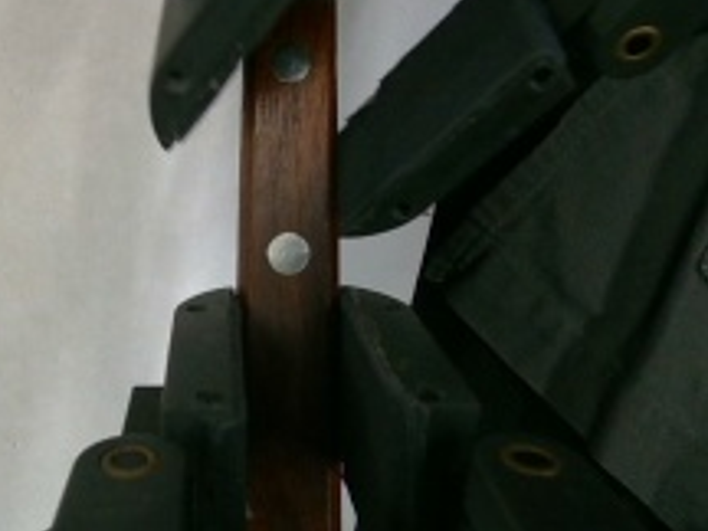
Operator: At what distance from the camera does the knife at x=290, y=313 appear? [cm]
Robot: 8.8
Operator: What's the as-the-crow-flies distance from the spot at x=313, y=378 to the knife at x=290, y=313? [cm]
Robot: 0.9
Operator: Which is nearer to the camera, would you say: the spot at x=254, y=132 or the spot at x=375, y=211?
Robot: spot at x=254, y=132
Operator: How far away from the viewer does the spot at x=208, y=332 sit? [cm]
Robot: 8.4
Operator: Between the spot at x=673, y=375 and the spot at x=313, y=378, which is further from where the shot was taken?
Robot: spot at x=673, y=375
